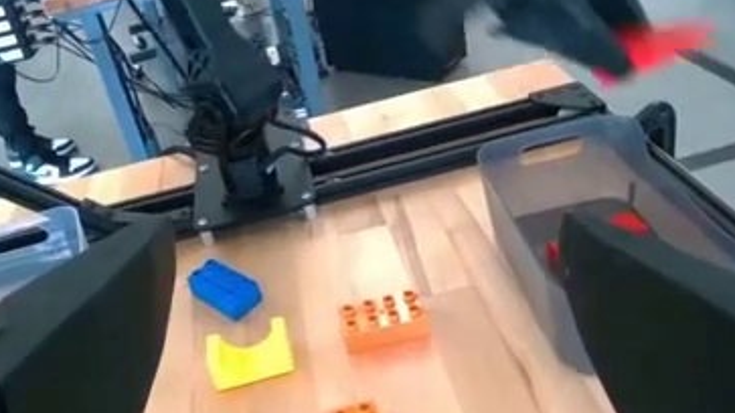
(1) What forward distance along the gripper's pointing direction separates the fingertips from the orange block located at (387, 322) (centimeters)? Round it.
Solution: 32
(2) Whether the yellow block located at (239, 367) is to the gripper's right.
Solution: No.
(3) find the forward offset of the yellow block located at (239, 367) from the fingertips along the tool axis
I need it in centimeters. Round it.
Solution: 31
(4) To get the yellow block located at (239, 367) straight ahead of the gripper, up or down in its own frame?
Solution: down
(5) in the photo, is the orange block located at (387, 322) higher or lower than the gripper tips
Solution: Lower.
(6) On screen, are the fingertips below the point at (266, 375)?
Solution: No.
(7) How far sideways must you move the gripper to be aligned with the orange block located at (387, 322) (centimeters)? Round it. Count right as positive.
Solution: 4
